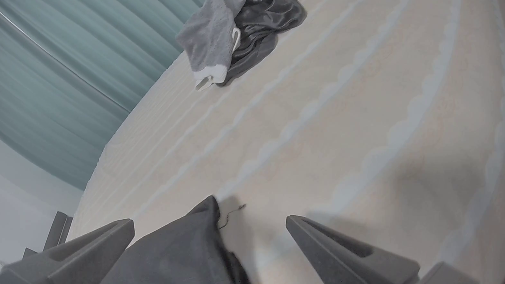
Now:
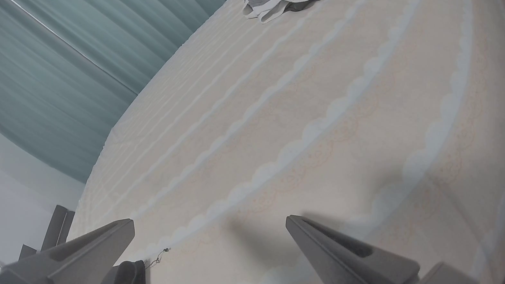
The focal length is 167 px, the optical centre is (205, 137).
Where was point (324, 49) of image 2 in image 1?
[197, 163]
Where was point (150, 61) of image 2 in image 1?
[141, 80]
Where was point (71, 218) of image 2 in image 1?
[70, 223]
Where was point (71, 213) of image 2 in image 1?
[71, 218]
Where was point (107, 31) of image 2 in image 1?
[100, 53]
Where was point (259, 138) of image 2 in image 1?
[145, 224]
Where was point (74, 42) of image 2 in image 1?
[70, 62]
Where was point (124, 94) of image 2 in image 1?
[117, 111]
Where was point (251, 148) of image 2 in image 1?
[141, 229]
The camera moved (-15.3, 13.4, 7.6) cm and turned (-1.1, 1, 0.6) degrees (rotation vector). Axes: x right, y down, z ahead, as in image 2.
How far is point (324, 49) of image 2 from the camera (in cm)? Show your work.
Match in image 1: (197, 163)
Lens distortion: too large to triangulate
Depth by eye ≈ 15.5 cm
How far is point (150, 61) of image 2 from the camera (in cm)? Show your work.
Match in image 1: (141, 80)
Lens distortion: too large to triangulate
Depth by eye ≈ 141.1 cm
